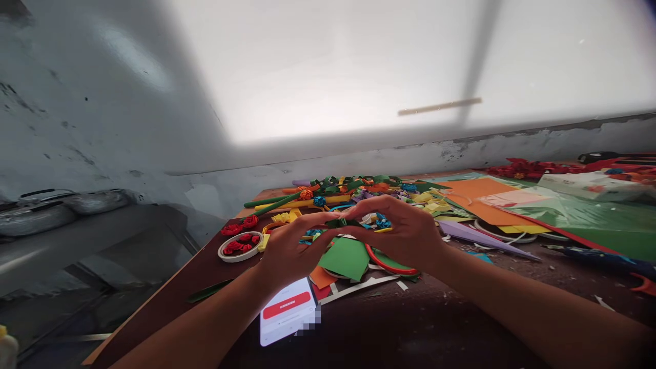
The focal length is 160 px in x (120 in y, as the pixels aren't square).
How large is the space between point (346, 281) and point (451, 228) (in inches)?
9.79

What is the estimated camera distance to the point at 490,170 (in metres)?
0.657

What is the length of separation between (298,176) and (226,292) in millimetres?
594

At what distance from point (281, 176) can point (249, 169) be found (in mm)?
145

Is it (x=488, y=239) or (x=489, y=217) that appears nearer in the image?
(x=488, y=239)

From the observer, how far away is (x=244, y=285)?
0.185m

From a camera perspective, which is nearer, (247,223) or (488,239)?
(488,239)

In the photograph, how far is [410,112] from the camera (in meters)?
0.610

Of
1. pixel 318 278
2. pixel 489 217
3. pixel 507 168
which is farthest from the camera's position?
pixel 507 168

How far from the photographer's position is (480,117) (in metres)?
0.622

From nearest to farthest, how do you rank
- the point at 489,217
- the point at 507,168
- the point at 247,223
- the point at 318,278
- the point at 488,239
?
1. the point at 318,278
2. the point at 488,239
3. the point at 489,217
4. the point at 247,223
5. the point at 507,168

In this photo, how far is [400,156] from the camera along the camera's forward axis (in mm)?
726

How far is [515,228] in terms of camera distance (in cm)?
30.7

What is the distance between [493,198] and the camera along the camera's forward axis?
0.415m

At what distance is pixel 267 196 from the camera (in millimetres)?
667

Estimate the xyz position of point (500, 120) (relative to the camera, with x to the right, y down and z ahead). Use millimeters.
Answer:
(668, -332, 632)

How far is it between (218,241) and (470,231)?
565mm

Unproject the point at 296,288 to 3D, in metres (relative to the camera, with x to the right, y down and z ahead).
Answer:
(-0.050, 0.204, 0.238)

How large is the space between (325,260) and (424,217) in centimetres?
20.6

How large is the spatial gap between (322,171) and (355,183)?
1.020ft

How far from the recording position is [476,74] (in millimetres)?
530

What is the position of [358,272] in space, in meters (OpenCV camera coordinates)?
(0.043, 0.182, 0.249)

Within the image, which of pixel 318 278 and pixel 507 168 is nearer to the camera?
pixel 318 278
